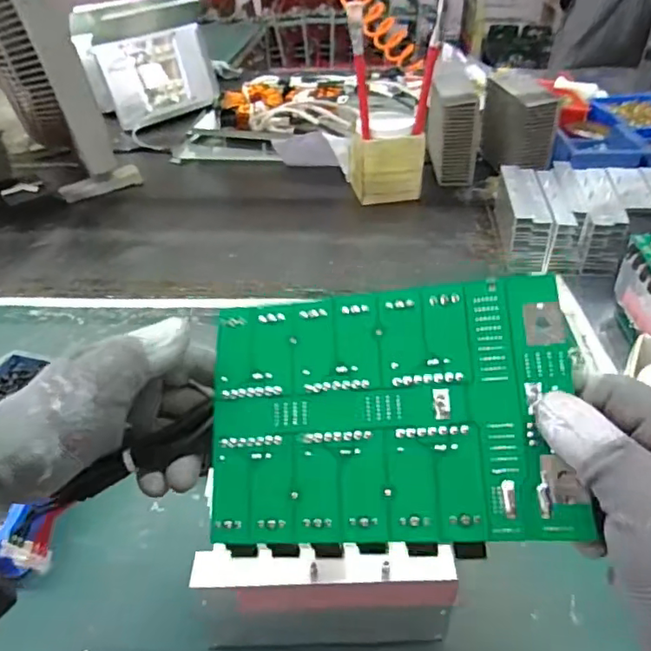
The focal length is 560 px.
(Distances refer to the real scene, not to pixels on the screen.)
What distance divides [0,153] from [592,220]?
972 millimetres

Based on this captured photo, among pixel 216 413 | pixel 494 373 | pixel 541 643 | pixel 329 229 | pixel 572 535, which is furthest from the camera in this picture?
pixel 329 229

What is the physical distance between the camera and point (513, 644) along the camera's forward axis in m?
0.399

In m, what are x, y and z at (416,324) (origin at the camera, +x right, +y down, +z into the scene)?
(0.046, -0.001, 0.284)

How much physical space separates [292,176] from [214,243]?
291mm

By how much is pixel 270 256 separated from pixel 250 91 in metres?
0.523

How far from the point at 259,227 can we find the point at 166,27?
74.1 cm

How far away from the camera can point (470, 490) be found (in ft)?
0.837

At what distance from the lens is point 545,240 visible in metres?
0.737

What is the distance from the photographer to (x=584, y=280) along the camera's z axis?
2.455 ft

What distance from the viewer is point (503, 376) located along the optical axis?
26.5 cm

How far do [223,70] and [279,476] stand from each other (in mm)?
1518

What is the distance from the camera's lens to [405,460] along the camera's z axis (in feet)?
0.872

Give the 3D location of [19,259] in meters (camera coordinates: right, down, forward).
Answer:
(-0.470, -0.101, 0.853)

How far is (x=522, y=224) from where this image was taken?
2.398 feet

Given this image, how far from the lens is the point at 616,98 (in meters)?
1.195

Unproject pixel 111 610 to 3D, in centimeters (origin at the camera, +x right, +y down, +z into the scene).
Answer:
(-16.0, 21.4, 41.6)

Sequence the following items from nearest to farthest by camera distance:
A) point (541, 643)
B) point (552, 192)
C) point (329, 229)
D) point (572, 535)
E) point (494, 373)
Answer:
point (572, 535)
point (494, 373)
point (541, 643)
point (552, 192)
point (329, 229)

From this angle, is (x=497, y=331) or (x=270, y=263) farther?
(x=270, y=263)

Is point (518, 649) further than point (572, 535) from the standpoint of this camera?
Yes

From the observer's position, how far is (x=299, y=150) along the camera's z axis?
1.042 m

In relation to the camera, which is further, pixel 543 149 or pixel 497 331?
pixel 543 149

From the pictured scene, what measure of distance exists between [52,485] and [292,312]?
14.8 cm
